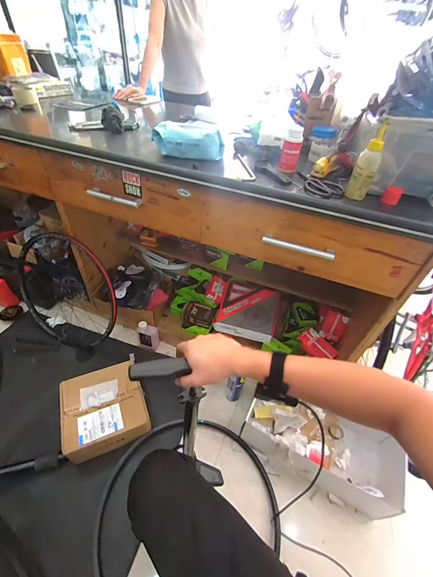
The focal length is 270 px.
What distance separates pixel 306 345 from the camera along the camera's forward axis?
3.413 feet

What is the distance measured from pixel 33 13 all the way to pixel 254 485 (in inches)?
116.11

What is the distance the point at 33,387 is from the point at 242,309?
1000 millimetres

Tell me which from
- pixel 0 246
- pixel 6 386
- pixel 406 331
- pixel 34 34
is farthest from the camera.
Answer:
pixel 34 34

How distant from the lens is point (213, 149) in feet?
2.301

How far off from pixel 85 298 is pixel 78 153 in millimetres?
691

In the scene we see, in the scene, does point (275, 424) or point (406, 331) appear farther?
point (406, 331)

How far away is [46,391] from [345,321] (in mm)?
1309

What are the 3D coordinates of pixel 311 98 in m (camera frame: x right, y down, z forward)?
(0.291, -0.585, 0.836)

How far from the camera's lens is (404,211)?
2.183ft

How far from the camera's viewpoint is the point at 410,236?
58.5cm

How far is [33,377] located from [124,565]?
2.701 ft

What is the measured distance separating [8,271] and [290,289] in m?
1.348

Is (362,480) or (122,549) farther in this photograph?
(362,480)

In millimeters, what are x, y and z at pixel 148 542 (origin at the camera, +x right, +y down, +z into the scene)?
(-118, 440, 446)

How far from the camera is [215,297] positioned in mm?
1210

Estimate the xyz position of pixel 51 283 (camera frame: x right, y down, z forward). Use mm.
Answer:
(-838, -27, 1330)

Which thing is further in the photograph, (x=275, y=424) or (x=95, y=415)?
(x=275, y=424)

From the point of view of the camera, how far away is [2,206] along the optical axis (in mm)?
1527

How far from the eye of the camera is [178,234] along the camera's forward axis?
838mm

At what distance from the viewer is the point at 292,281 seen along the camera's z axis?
3.865 ft

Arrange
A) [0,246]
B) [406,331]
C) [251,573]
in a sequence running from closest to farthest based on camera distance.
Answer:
[251,573]
[0,246]
[406,331]

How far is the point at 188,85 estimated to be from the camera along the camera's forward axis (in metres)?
1.628
